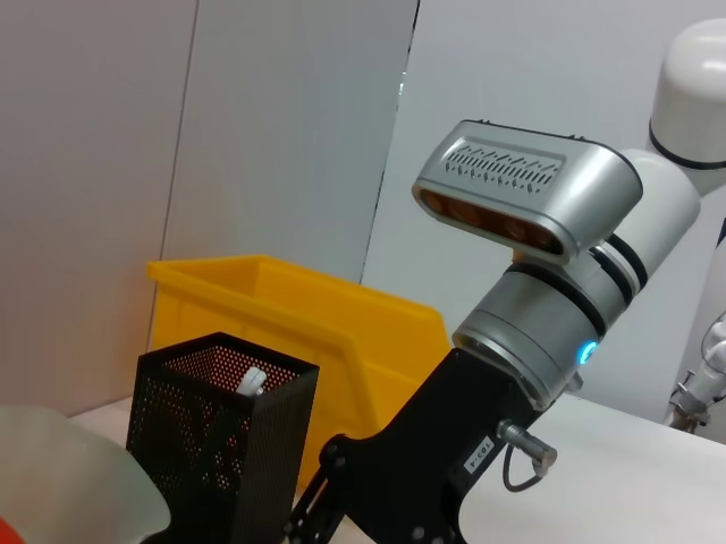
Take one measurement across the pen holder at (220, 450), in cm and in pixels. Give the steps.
Actual size ~ 9.5 cm
Edges: (129, 430), (301, 454)
Apparent size = sqrt((301 - 129)**2 + (454 - 430)**2) = 174 px
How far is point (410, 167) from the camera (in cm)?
87.8
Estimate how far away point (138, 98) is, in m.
0.490
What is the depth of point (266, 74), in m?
0.615
